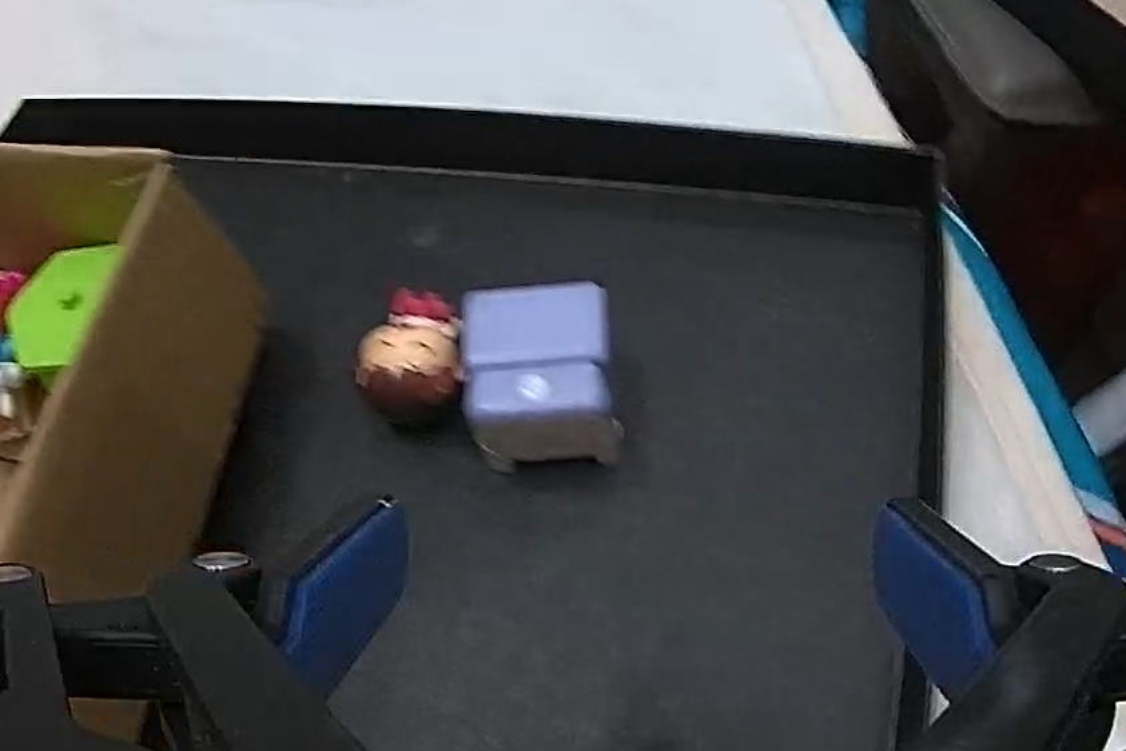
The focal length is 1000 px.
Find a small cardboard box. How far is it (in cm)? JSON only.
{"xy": [100, 497], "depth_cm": 23.1}
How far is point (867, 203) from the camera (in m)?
0.350
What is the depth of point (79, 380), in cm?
22.6
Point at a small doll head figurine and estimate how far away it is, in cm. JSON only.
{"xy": [405, 358], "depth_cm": 29.8}
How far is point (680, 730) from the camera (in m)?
0.260
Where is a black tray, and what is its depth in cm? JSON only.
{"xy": [664, 618], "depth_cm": 27.8}
